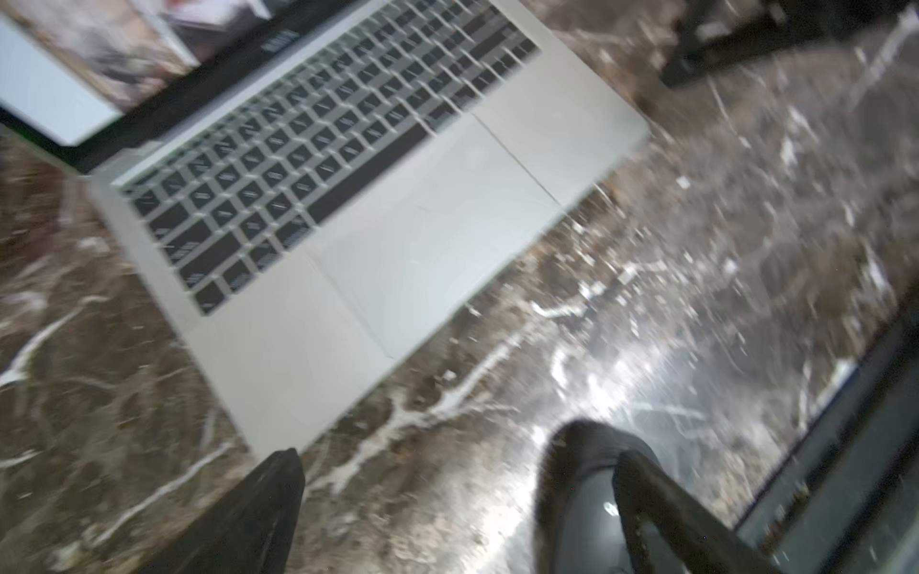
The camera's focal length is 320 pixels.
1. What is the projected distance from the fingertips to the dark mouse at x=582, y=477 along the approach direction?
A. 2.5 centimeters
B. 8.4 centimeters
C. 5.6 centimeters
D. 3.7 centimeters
D
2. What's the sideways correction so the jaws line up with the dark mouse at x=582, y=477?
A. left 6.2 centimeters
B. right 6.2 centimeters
B
